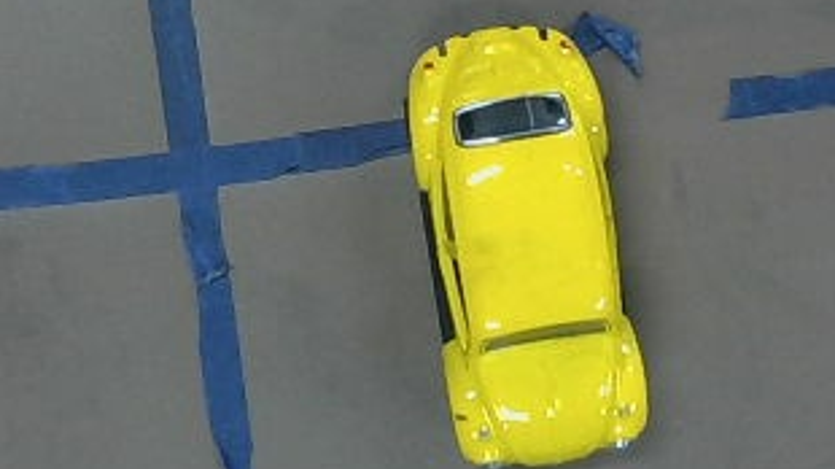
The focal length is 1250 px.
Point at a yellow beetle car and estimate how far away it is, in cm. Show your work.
Pixel: (505, 106)
Endpoints: (491, 28), (558, 462)
Size in the image = √((558 - 491)² + (462 - 28)²) = 439 px
Real size ≈ 10.5 cm
Distance from the camera = focal length × real size / size in the image = 1250 × 10.5 / 439 = 29.9 cm
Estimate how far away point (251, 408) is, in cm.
31.5
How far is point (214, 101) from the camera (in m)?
0.309
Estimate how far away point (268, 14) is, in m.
0.308
